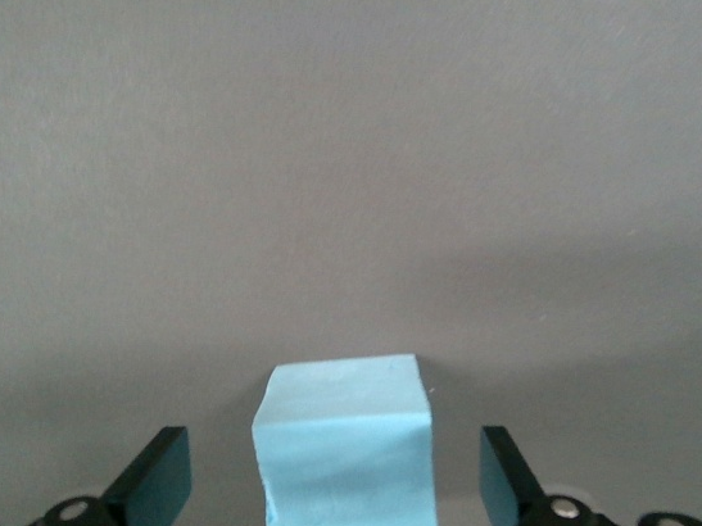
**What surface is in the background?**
A plain grey surface

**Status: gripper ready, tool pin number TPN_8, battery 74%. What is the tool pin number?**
TPN_8

**In this picture, how far from the camera is the surface at (411, 318) (centimeters)? Return JSON.**
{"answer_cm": 22.3}

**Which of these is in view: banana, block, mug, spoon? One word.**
Block

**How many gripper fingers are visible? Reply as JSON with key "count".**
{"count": 2}

**Give me the range from the camera to the surface at (485, 91). Measure in centimeters. Return JSON.**
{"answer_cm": 21.1}

**closer one? the surface at (517, 134) / the small sky-blue matte cube at (348, 467)
Return JSON.**
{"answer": "small sky-blue matte cube at (348, 467)"}

**How much is the distance from the surface at (452, 113) to the small sky-blue matte cube at (348, 467) (centimeters)? Return JSON.**
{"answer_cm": 14.7}

